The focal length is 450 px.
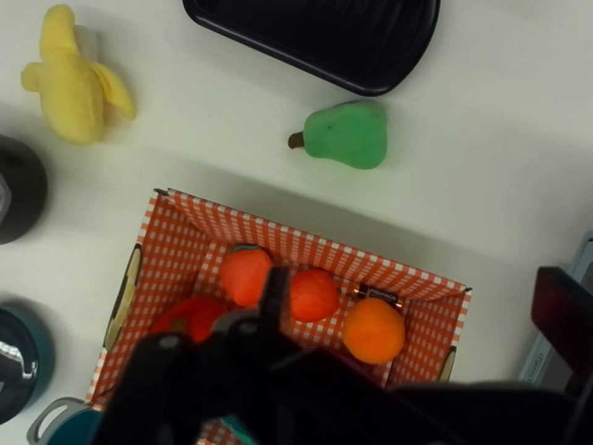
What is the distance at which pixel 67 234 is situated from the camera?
479 millimetres

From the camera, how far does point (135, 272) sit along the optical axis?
343mm

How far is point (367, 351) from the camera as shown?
0.396 m

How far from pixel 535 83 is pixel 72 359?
55.1cm

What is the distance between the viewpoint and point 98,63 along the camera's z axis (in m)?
0.494

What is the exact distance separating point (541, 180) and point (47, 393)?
54.3 centimetres

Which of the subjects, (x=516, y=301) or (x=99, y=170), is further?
(x=99, y=170)

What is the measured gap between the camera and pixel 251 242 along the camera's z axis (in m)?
0.421

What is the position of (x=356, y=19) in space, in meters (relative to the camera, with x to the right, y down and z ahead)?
(0.064, -0.213, 0.474)

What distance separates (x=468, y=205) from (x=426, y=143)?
7.7 cm

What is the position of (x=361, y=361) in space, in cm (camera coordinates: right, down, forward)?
(6.1, 13.1, 42.1)

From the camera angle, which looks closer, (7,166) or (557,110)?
(7,166)

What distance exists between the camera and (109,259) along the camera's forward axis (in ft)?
1.554

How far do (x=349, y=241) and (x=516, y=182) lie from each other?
0.599ft

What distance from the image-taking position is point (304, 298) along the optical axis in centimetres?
40.0

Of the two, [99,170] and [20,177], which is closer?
[20,177]

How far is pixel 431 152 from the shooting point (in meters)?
0.462

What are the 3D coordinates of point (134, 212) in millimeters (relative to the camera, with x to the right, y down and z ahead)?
(-165, -10, 477)

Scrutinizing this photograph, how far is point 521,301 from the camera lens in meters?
0.445

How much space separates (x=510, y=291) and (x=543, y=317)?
1.082 ft

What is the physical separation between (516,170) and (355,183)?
0.544 feet
